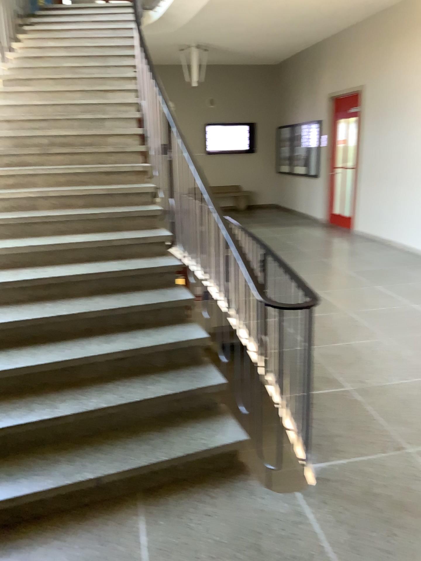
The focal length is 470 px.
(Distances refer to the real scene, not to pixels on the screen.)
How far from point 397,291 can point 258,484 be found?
10.9 feet

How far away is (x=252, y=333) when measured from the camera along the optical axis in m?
2.26

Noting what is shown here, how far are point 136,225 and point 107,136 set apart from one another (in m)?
1.31

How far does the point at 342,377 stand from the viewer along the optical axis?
318cm

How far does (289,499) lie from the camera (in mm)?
2105

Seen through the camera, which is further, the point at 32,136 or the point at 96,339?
the point at 32,136

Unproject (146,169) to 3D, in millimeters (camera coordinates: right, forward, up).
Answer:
(-537, 4012, 905)

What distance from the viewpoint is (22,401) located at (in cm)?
244

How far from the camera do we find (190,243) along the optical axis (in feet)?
10.5

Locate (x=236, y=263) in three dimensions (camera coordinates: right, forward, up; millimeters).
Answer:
(143, 2463, 60)

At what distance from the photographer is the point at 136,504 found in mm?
2111

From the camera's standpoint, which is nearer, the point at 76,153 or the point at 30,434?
the point at 30,434

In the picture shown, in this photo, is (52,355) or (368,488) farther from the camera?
(52,355)

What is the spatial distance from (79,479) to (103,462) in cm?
13

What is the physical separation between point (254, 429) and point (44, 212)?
2.39 metres

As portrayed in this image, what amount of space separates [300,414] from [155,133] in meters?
2.58

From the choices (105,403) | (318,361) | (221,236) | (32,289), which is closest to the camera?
(105,403)

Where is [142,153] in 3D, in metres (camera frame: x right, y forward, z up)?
(-0.60, 4.22, 1.09)

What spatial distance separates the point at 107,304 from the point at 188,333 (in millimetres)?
560

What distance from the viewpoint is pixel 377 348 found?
3.60 metres

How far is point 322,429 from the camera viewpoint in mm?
2611

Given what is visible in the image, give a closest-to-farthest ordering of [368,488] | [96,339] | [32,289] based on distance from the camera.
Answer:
[368,488] < [96,339] < [32,289]

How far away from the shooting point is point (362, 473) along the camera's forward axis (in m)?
2.26
